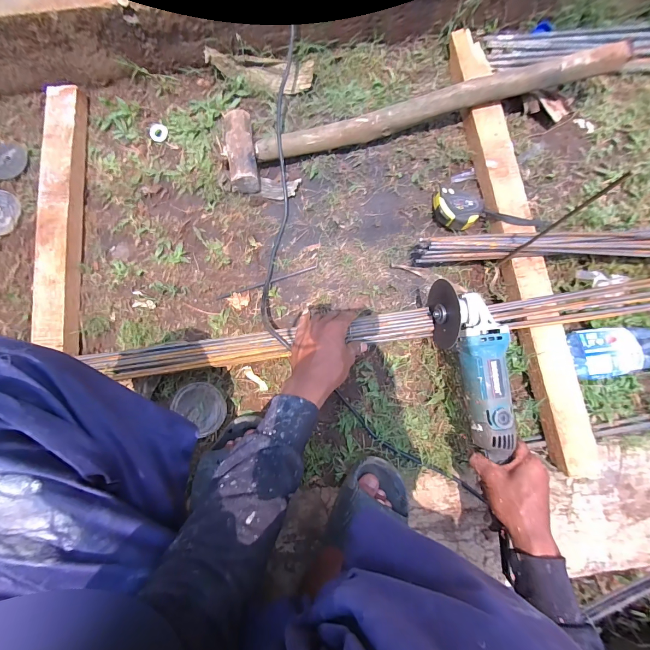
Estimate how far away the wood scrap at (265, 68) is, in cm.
58.3
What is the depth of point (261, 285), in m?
0.552
